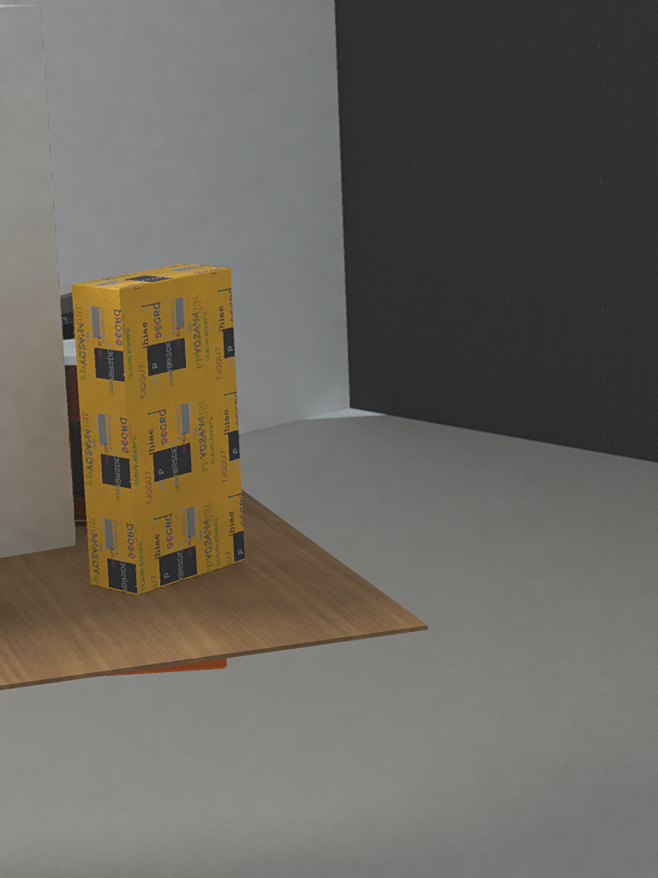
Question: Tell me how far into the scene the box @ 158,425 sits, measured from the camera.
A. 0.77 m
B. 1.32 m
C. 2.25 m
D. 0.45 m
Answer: B.

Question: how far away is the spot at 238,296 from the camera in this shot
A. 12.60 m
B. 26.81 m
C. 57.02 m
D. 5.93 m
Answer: D.

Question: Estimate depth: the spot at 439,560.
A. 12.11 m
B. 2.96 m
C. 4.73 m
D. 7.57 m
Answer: C.

